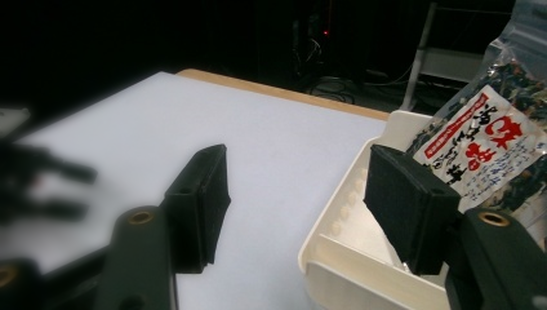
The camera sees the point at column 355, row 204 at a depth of 34 centimeters.
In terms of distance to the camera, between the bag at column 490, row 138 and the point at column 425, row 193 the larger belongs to the bag at column 490, row 138.
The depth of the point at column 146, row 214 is 7 centimeters.
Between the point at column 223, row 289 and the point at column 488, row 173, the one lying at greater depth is the point at column 223, row 289.
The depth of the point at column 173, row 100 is 61 centimeters.
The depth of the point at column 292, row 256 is 31 centimeters.
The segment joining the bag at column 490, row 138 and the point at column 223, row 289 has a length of 28 centimeters.
